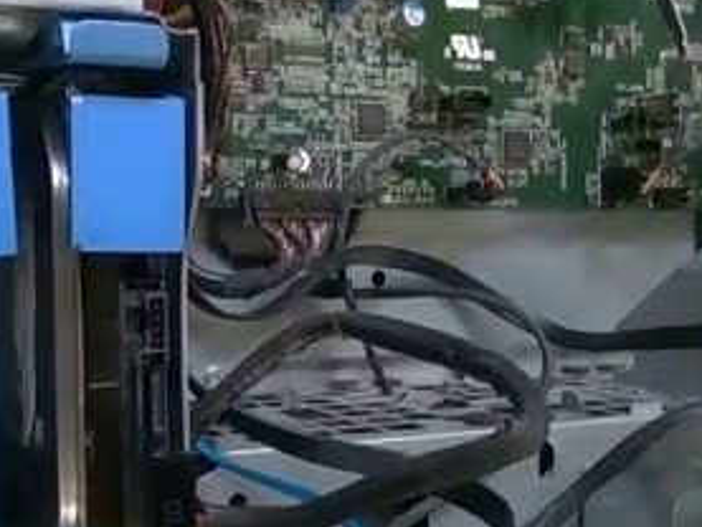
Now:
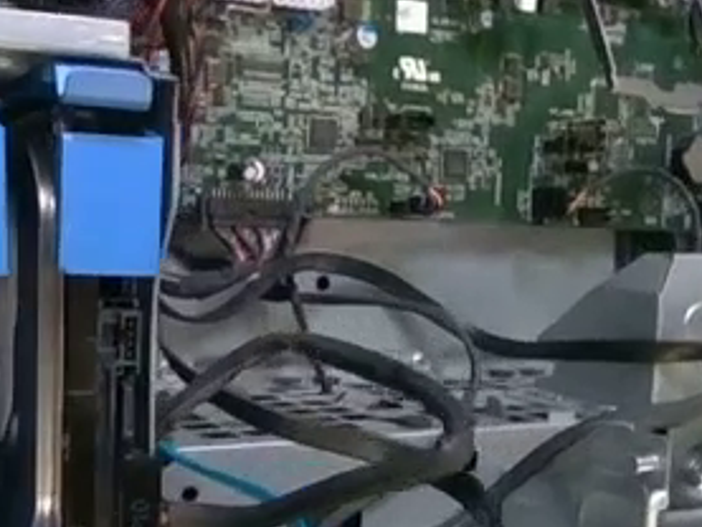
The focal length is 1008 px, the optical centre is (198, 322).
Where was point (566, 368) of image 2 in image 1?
[647, 360]
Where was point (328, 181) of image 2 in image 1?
[379, 169]
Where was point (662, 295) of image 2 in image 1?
out of view
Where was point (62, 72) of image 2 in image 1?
[67, 28]
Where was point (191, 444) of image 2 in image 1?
[237, 448]
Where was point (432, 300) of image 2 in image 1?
[496, 292]
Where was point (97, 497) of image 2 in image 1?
[127, 502]
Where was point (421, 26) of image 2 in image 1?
[473, 2]
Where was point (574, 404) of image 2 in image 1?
[659, 396]
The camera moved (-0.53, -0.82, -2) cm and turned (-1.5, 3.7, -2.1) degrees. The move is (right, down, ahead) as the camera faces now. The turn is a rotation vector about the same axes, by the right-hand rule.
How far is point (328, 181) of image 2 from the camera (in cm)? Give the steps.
Match in image 1: (379, 169)
Lens distortion: small
Corrected for the turn = (379, 169) rotated by (1.5, -3.7, 2.1) degrees = (319, 149)
Disparity in y = 149 - 181 = -32 px
Pixels from centre = 149 - 322 = -173 px
Depth = (focal length * move down - pixels from centre * move ahead) / disparity = (1008 * (-0.82) - (-173) * (-2)) / (-32) = (-826.56 - 346) / (-32) = -1172.56 / (-32) = 36.6 cm
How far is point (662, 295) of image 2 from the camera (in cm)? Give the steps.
Match in image 1: out of view, so can't triangulate
Estimated depth: about 32.1 cm
